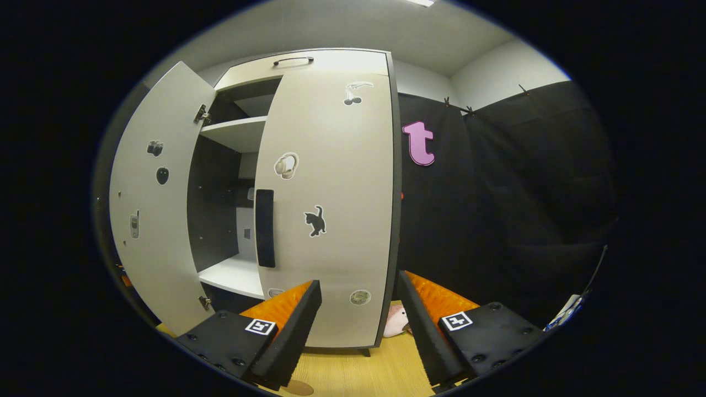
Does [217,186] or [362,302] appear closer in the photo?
[362,302]

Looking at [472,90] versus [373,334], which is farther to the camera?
[472,90]

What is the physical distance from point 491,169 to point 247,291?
1.177 meters

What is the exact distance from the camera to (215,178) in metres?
0.402

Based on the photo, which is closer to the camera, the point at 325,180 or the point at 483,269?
the point at 325,180

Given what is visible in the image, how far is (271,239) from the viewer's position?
9.26 inches

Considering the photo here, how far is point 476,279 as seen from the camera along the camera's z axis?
73.9 centimetres

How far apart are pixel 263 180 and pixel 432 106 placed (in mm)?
1037

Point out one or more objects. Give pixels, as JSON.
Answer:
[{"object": "cabinet", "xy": [331, 61]}]

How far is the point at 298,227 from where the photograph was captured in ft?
0.886

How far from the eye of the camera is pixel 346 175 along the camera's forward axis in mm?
280

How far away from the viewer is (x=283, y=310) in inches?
3.38

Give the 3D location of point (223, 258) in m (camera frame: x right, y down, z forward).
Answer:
(-0.427, 0.208, 0.434)

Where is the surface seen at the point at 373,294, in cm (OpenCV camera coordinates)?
(3.8, 19.8, 29.3)

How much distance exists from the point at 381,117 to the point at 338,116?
0.080 metres

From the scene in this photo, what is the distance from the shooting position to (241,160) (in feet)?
1.790

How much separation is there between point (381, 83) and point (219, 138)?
44.6 cm

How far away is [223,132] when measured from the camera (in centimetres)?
32.7
